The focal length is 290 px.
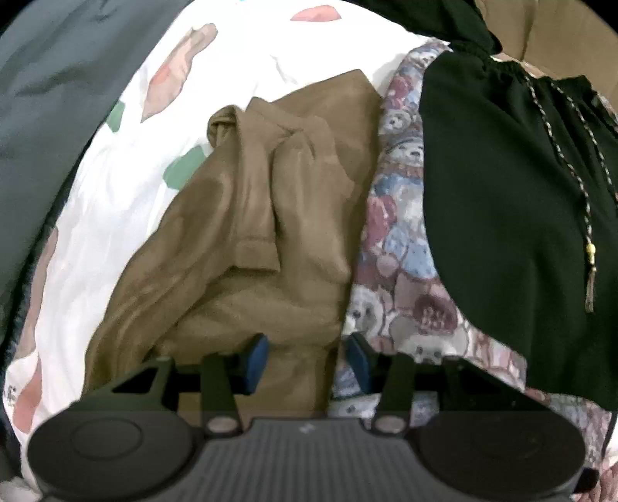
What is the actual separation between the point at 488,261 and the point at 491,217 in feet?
0.12

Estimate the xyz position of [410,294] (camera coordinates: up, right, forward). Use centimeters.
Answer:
(-1.4, 5.4, 14.5)

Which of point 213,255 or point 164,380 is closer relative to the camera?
point 164,380

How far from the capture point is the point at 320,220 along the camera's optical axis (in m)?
0.16

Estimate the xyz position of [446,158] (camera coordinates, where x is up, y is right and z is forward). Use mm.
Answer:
(82, 102, 184)

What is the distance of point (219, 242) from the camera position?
6.34 inches

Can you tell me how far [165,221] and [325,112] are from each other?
0.17 m

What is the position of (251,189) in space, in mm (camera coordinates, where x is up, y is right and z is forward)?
(49, -35, 168)

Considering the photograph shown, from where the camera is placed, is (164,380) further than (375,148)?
No

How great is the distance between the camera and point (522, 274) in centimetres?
15.8

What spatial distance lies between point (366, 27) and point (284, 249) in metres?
0.35

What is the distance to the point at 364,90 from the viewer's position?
242mm

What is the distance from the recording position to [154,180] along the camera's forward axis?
0.23 metres

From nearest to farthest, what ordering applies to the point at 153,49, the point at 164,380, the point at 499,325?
the point at 164,380 → the point at 499,325 → the point at 153,49

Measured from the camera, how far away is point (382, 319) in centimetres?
14.5

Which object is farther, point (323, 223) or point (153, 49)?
point (153, 49)

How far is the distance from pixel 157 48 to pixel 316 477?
0.45m

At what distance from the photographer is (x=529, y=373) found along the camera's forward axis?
0.14 meters

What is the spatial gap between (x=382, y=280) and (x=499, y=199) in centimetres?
12.6

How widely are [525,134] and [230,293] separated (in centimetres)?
31.5

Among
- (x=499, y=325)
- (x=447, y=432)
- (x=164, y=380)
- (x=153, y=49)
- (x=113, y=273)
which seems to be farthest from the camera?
(x=153, y=49)

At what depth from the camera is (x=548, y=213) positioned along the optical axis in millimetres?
179

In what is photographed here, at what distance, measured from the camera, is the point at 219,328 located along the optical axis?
157 millimetres
